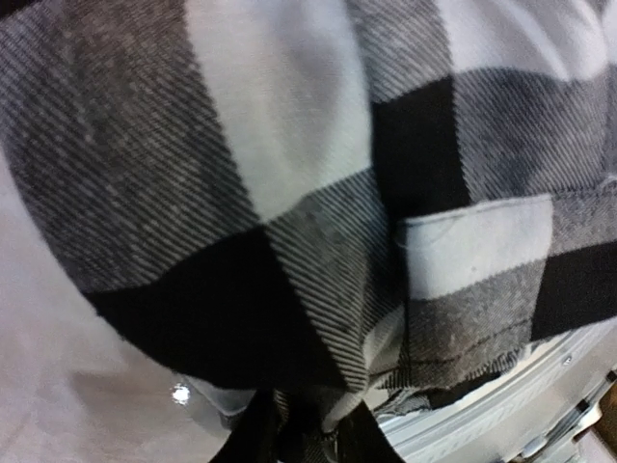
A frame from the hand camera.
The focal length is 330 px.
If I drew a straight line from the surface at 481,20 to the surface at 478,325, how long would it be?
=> Best guess: 6.4cm.
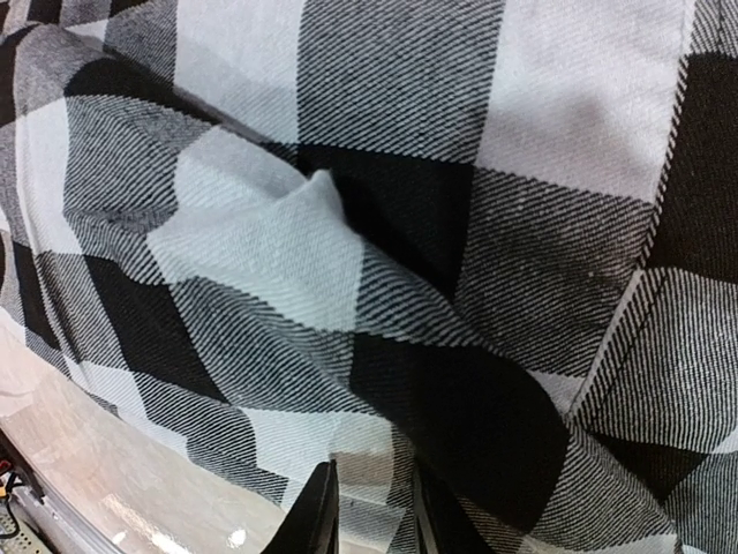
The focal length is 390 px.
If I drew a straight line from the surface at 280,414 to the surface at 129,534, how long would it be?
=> Best guess: 24.8cm.
